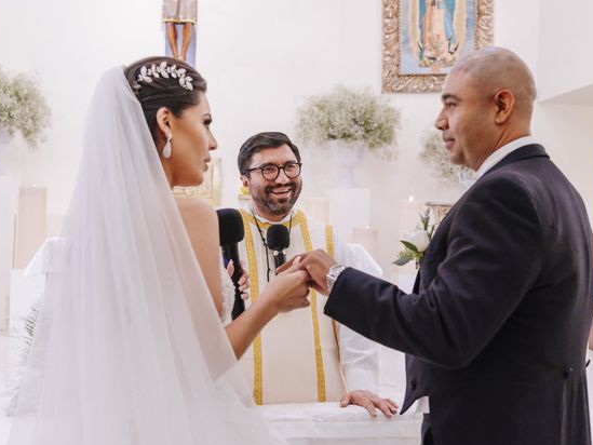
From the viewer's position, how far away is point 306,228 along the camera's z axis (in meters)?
3.14

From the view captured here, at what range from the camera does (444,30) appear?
27.6 feet

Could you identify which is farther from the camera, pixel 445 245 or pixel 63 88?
pixel 63 88

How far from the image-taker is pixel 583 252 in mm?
1697

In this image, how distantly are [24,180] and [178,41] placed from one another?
2409mm

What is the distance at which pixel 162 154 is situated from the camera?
1.81 m

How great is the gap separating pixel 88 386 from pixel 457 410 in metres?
0.89

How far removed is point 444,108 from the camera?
1.88 m

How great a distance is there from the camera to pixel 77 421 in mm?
1523

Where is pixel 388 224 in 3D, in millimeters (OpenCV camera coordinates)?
(1146, 20, 8355)

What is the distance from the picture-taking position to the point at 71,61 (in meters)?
7.82

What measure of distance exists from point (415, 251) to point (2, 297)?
5.43 m

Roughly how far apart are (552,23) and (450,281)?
754 centimetres

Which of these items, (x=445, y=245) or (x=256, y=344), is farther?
(x=256, y=344)

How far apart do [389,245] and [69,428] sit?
23.1 ft

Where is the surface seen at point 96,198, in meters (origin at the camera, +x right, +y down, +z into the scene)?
(-0.49, -0.06, 1.65)

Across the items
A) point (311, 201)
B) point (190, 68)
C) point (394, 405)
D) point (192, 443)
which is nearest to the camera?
point (192, 443)

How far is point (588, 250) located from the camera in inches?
68.7

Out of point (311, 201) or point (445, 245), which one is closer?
point (445, 245)

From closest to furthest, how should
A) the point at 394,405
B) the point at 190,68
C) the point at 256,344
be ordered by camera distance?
the point at 190,68, the point at 394,405, the point at 256,344

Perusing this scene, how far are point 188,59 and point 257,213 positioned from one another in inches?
198

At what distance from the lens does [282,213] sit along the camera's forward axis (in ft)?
10.0

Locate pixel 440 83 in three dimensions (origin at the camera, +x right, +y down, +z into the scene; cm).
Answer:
(181, -174, 839)
